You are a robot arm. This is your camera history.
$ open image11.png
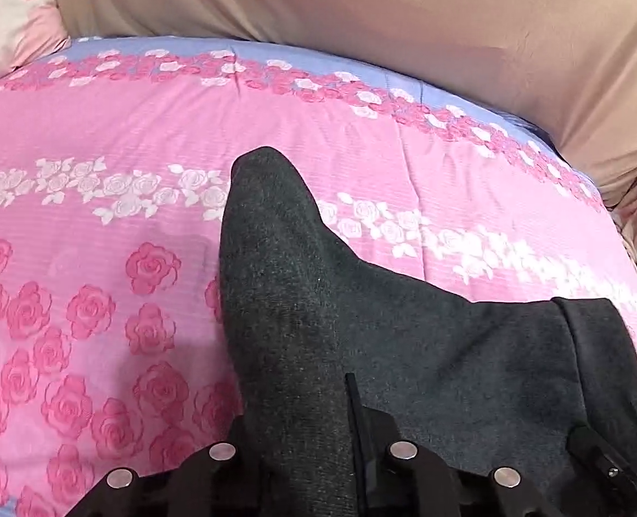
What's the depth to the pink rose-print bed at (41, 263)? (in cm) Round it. The pink rose-print bed at (41, 263) sits about 18 cm away.
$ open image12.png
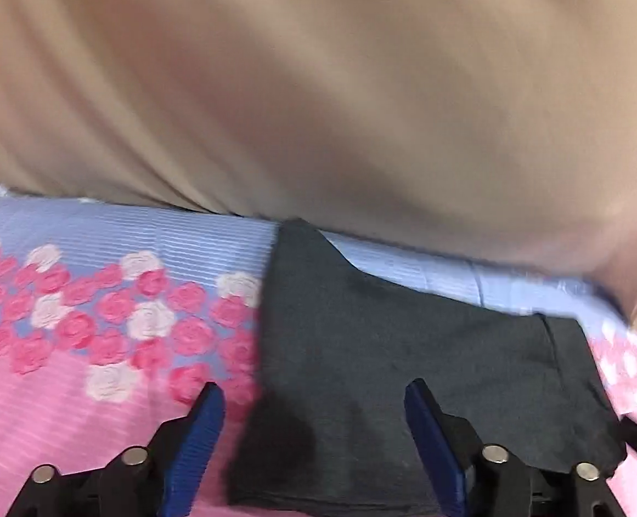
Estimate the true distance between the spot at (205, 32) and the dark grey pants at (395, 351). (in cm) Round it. Estimated: 25 cm.
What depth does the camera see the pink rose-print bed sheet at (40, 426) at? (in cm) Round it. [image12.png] 13 cm, roughly.
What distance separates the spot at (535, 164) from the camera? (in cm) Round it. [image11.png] The depth is 51 cm.
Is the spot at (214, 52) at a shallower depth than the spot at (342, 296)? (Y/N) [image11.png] N.
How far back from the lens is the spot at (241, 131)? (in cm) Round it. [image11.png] 32 cm or so.
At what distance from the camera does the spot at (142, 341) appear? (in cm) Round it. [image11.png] 17 cm from the camera.
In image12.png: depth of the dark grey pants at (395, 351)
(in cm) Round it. That's 21 cm.
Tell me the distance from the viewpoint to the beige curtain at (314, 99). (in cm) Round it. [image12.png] Looks like 22 cm.
